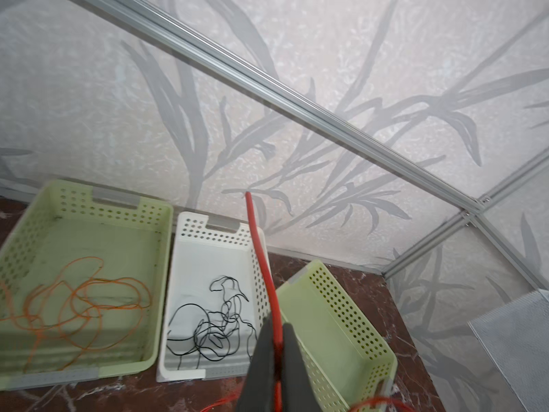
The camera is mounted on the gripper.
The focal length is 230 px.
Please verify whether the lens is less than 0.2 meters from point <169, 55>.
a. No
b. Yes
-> a
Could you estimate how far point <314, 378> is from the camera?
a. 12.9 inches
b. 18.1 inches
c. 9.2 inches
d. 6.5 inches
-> b
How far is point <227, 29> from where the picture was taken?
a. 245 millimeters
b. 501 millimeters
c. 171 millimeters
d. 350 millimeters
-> d
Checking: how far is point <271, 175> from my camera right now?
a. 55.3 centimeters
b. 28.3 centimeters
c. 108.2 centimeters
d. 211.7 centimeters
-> a
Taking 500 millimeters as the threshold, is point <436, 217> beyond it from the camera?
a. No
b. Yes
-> b
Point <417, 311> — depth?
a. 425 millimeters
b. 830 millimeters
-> b
